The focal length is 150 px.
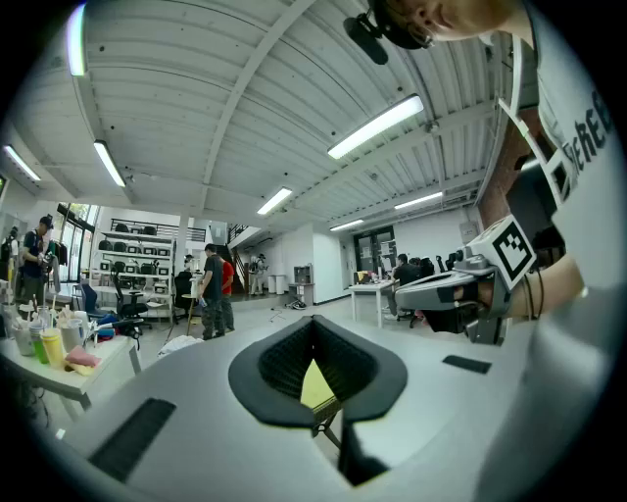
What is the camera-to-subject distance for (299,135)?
1712 millimetres

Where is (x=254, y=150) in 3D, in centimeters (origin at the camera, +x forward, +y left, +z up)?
(187.7, 83.0, 140.2)

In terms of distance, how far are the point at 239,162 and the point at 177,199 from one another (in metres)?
2.149

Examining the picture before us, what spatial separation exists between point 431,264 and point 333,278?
334.7 centimetres

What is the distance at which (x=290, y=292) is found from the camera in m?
4.850

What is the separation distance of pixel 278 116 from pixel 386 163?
194.2 centimetres

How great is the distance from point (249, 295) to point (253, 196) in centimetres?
347.7

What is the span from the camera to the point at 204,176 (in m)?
2.228

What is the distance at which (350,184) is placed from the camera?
2.971m

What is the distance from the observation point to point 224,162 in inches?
78.55

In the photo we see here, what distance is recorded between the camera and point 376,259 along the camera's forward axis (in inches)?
216.32

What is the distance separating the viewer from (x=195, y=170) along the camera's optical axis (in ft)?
6.567

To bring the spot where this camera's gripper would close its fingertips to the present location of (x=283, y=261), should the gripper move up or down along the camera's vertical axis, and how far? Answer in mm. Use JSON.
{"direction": "down", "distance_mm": 569}

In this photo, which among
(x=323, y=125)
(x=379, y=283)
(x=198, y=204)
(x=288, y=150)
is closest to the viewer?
(x=323, y=125)

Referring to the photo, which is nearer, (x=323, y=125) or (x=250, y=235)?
(x=323, y=125)

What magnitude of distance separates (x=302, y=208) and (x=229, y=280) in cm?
256.4

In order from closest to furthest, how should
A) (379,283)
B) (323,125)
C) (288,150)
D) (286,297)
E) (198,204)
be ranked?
1. (323,125)
2. (288,150)
3. (379,283)
4. (198,204)
5. (286,297)

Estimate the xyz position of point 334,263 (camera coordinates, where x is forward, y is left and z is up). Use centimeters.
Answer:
(521.6, -86.1, -64.0)

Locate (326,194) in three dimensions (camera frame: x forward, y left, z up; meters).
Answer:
(3.317, -0.376, 1.186)

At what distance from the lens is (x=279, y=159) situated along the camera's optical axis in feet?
6.988

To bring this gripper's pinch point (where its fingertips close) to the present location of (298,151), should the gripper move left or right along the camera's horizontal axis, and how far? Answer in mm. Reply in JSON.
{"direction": "left", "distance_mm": 192}

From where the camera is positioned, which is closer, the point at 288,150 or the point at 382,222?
the point at 288,150

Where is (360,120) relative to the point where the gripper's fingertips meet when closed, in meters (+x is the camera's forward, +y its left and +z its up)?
(1.355, -0.612, 1.627)

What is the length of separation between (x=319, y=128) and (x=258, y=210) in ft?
6.804

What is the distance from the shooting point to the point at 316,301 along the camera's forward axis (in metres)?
4.382

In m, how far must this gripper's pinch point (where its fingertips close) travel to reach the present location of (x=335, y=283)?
5.195

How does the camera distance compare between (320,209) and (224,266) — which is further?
(320,209)
